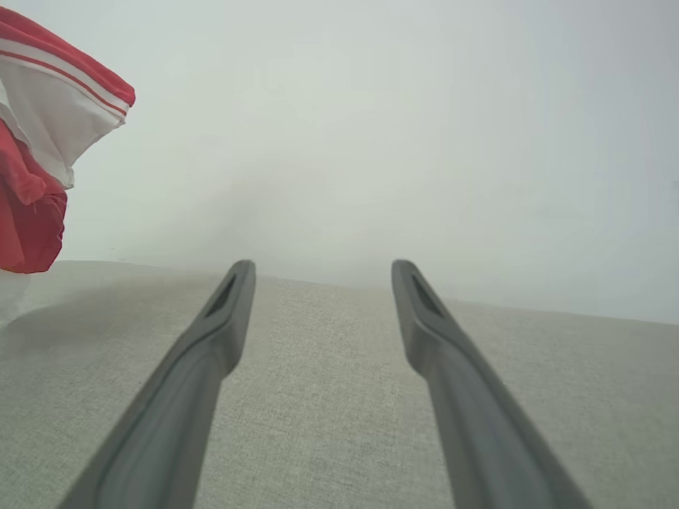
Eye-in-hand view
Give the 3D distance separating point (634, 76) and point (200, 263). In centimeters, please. 79.1 cm
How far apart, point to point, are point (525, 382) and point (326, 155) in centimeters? 43.9 cm
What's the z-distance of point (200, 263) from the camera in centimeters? 74.6 cm
